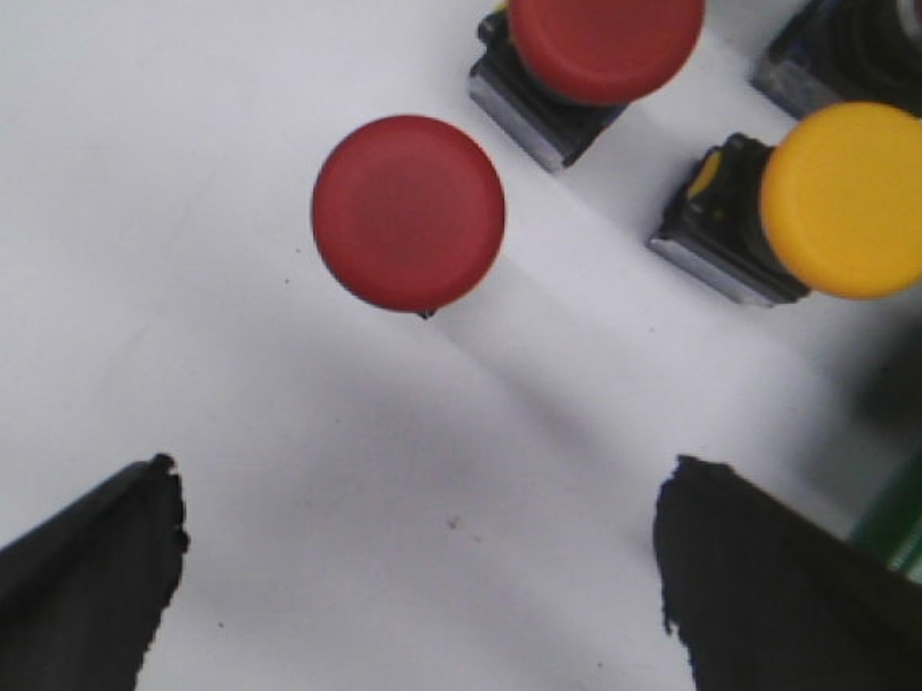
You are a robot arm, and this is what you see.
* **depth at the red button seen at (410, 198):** 15.4 cm
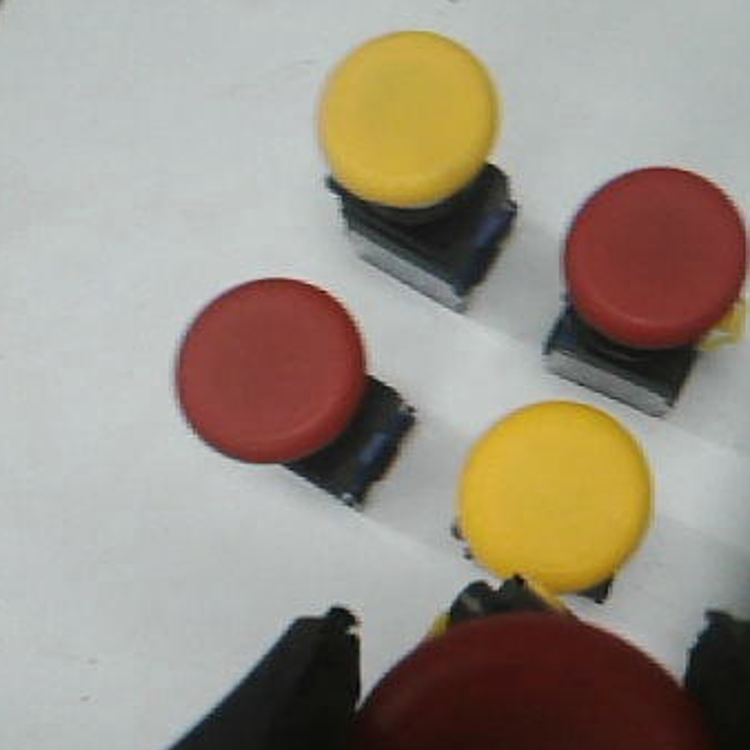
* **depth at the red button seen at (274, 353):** 21.9 cm
